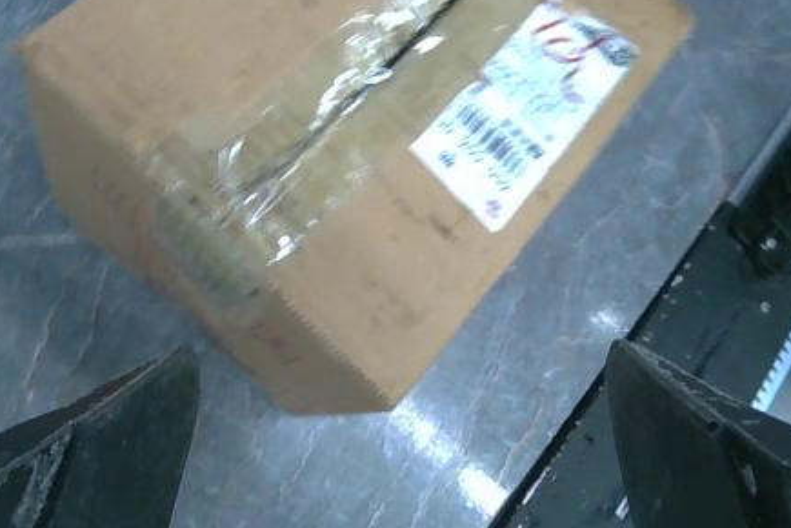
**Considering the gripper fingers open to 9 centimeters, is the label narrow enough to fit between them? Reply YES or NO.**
YES

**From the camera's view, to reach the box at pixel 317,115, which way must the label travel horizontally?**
left

